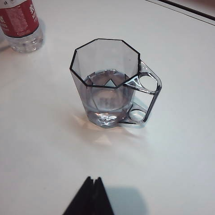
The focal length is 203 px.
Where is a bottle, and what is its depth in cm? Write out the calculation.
Position in the image: (18, 23)
Edges: (2, 29), (36, 12)
Size in pixels = √((36 − 2)² + (29 − 12)²) = 38 px
Real size ≈ 6.2 cm
Depth = focal length × real size / size in pixels = 203 × 6.2 / 38 = 33.1 cm
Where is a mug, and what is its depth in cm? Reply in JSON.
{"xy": [107, 80], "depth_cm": 27.3}
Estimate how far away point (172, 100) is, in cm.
32.1
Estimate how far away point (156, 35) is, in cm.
41.0
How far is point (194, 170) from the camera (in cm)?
26.0
